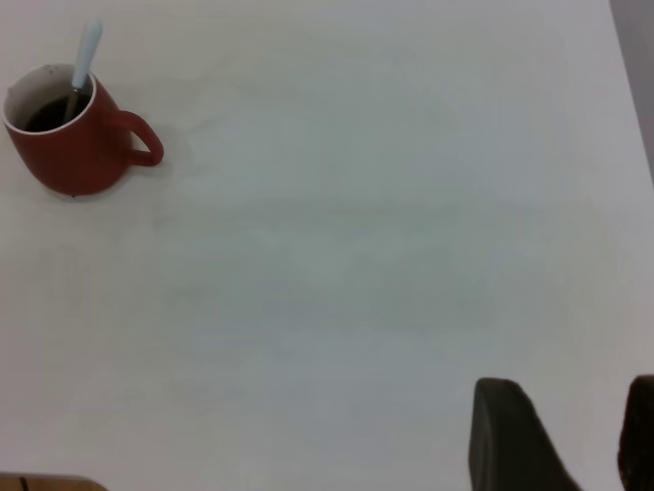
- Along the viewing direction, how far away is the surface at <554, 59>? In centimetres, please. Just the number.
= 63.9
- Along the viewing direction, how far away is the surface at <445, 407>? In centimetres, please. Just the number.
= 46.7
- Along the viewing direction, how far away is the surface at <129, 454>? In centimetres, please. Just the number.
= 45.4
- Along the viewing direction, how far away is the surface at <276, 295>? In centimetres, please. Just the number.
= 51.6
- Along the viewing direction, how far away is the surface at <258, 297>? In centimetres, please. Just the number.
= 51.5
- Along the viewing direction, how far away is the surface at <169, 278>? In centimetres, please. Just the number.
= 52.5
